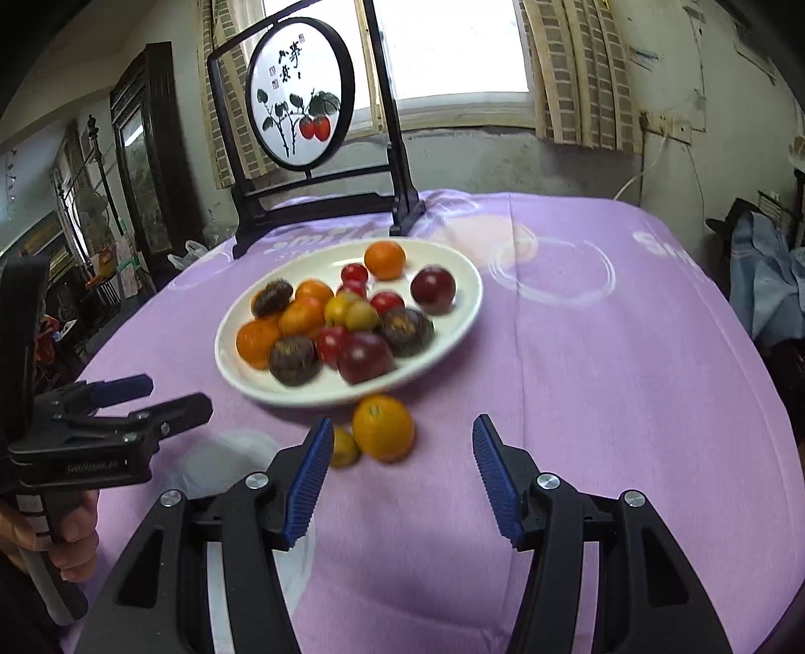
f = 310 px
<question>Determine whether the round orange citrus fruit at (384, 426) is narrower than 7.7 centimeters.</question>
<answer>Yes</answer>
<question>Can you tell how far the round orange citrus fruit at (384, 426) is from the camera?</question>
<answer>Estimated at 16.5 centimeters.</answer>
